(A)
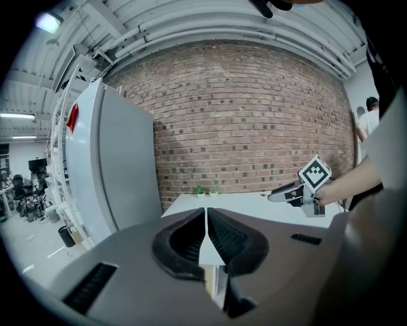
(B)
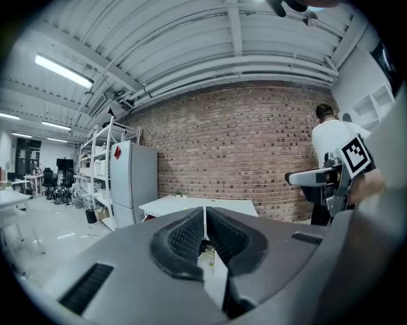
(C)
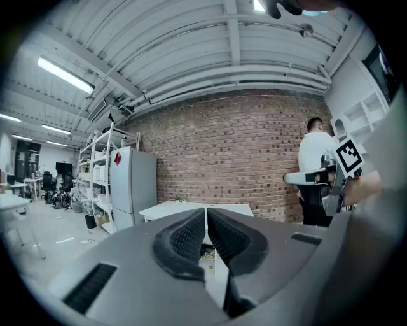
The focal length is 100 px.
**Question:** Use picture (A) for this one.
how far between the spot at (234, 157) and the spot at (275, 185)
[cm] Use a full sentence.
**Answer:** A straight line from the spot at (234, 157) to the spot at (275, 185) would be 50 cm long.

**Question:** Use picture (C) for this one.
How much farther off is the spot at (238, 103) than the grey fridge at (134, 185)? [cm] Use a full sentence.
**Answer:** The distance from the camera to the spot at (238, 103) exceeds that to the grey fridge at (134, 185) by 28 cm.

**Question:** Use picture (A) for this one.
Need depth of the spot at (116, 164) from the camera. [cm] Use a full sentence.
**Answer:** The spot at (116, 164) sits 41 cm from the camera.

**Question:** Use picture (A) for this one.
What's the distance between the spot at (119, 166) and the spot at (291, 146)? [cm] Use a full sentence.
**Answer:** From the spot at (119, 166) to the spot at (291, 146) it is 133 cm.

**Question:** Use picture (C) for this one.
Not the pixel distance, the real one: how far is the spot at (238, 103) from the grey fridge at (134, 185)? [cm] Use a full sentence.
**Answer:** distance from the spot at (238, 103) to the grey fridge at (134, 185) is roughly 191 cm

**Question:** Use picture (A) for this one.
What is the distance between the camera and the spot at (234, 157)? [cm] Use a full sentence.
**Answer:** The camera sees the spot at (234, 157) at a depth of 78 cm.

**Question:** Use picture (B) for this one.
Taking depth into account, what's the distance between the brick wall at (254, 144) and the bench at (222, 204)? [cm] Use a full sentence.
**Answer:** The vector from the brick wall at (254, 144) to the bench at (222, 204) has a length of 85 cm.

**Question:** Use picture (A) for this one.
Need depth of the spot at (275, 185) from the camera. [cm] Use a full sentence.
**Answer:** In camera coordinates, the spot at (275, 185) has a depth of 77 cm.

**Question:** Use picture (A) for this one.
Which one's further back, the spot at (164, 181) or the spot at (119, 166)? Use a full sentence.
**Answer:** Of the spot at (164, 181) and the spot at (119, 166), the one with the larger depth is the spot at (164, 181).

